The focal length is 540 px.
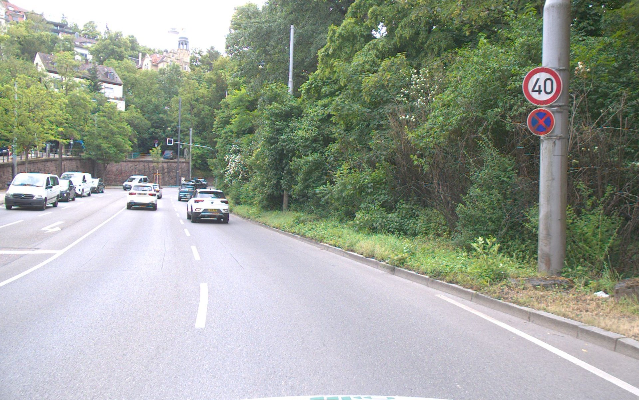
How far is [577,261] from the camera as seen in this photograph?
8.43 m

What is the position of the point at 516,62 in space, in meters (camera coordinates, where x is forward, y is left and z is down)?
(11.56, -4.13, -2.74)

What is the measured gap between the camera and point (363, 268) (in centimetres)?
1149

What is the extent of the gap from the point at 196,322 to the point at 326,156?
17789mm

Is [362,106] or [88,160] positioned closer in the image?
[362,106]

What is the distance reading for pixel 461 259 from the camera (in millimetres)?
9639

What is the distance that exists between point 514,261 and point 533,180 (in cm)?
145

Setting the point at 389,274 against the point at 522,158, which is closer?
the point at 389,274

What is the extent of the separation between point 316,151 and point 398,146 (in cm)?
679

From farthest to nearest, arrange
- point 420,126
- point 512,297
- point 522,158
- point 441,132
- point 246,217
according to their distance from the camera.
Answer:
point 246,217
point 420,126
point 441,132
point 522,158
point 512,297

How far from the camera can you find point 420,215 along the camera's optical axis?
14.8m

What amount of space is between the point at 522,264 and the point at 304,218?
11.9 meters

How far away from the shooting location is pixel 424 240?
13.8 meters

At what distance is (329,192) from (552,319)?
12109mm

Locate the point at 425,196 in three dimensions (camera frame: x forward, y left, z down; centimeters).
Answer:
(1509, -284, -2)

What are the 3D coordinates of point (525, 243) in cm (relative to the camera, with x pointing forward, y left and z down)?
(1052, -393, 87)

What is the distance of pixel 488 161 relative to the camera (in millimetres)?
11228

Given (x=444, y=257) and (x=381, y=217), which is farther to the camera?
(x=381, y=217)

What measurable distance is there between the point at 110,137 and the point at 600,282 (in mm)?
71651

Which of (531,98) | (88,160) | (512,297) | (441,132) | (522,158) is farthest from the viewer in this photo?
(88,160)

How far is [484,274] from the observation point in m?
8.28

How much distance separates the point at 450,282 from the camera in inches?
342

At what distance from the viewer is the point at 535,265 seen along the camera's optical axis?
946 centimetres
